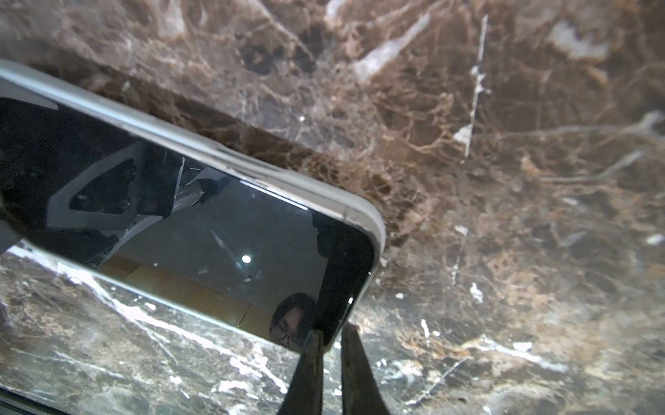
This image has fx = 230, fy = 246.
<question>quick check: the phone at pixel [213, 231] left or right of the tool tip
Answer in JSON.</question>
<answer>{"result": "left"}</answer>
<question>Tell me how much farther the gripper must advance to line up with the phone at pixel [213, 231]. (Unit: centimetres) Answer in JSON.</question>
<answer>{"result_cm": 1.2}</answer>
